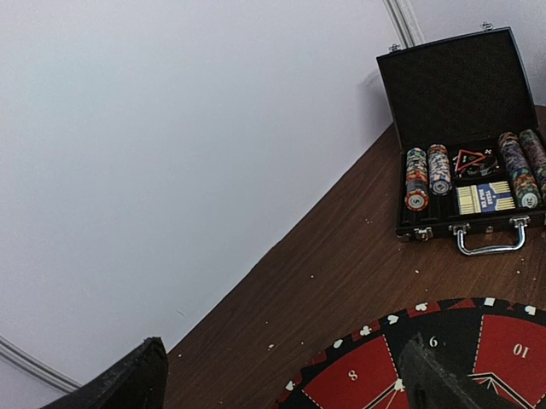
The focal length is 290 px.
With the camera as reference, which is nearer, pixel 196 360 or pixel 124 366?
pixel 124 366

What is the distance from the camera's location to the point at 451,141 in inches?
18.76

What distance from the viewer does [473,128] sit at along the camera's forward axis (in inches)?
17.82

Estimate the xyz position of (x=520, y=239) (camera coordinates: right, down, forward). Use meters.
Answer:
(0.330, 0.036, 0.300)

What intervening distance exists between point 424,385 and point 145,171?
470mm

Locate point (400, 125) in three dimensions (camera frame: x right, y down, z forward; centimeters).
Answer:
(24.2, -17.7, 52.9)

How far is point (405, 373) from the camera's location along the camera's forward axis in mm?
88

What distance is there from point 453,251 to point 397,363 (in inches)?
7.16

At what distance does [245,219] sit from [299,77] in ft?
1.003

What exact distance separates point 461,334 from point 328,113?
1.620ft

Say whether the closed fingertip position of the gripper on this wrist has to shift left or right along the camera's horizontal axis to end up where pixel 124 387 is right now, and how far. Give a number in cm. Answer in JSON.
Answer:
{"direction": "left", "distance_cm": 4.6}

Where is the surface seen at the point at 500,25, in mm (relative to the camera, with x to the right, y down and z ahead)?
(509, -435, 432)

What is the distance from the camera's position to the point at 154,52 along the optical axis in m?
0.389

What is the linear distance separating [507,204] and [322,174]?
385 mm

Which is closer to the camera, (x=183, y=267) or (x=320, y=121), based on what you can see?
(x=183, y=267)

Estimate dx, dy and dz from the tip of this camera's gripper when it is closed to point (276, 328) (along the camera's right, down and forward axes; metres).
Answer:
(-0.008, 0.135, 0.347)

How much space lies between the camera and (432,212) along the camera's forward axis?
42.0 cm

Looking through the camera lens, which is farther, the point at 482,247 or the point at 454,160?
the point at 454,160

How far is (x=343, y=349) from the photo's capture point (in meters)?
0.355

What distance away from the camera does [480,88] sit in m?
0.425

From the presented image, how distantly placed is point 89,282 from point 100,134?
258mm

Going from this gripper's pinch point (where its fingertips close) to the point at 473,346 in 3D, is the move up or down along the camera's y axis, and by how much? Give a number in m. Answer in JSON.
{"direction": "down", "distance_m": 0.106}

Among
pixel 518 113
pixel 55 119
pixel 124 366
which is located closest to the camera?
pixel 124 366

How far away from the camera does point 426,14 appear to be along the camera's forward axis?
56.4 cm

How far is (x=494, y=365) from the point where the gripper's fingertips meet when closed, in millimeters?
303

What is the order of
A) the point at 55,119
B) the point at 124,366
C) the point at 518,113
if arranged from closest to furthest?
the point at 124,366, the point at 55,119, the point at 518,113

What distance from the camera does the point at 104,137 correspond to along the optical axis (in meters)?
0.387
